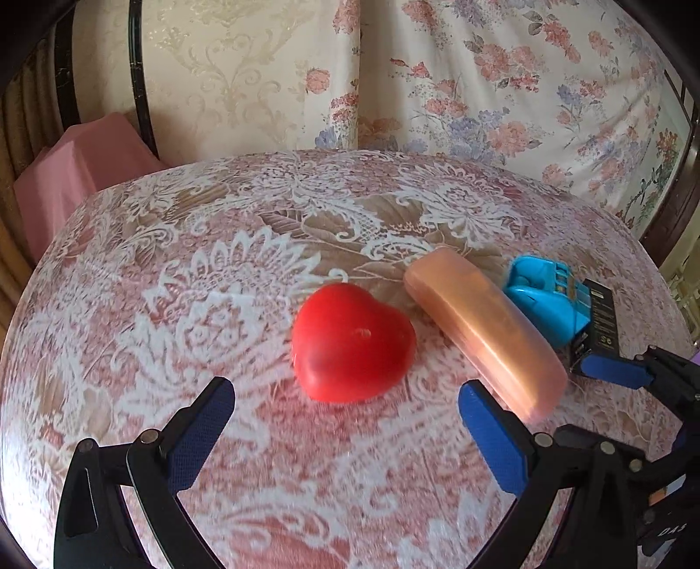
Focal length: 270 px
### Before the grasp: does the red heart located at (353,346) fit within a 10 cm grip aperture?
yes

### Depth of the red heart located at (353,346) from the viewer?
approx. 12.4 cm

